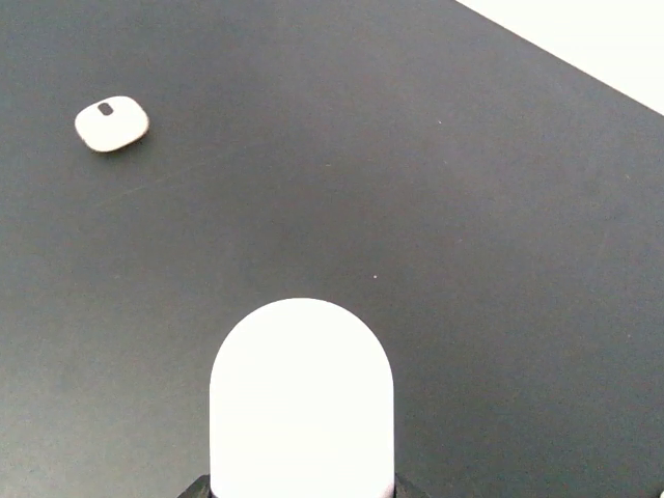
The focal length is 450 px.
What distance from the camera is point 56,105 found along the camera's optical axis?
0.379 m

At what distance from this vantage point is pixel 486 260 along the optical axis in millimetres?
360

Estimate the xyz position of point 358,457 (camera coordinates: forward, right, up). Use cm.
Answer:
(8.7, 0.5, -4.0)

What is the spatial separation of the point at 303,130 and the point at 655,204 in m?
0.316

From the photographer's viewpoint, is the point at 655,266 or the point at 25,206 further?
the point at 655,266

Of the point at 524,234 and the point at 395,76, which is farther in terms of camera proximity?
the point at 395,76

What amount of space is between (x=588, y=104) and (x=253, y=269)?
389 millimetres

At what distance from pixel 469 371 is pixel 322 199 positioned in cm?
16.8

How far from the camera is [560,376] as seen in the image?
12.63 inches

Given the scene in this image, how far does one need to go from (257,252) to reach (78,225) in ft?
0.450

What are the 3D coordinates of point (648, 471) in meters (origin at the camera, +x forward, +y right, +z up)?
(0.297, 0.197, -0.139)

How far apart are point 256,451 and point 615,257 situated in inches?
15.09

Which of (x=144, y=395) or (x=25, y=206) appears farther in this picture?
(x=25, y=206)

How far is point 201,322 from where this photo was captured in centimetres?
30.0

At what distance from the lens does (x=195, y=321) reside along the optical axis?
300mm

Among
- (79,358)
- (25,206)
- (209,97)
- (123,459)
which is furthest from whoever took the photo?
(209,97)

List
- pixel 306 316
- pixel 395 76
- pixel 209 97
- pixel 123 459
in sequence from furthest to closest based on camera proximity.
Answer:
1. pixel 395 76
2. pixel 209 97
3. pixel 123 459
4. pixel 306 316

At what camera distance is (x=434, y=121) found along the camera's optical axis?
1.422 ft

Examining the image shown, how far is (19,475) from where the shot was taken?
23.7 cm

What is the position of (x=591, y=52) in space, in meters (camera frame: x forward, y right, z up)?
(0.517, 0.284, 0.216)

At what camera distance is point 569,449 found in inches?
11.63

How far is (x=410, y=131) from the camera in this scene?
422mm
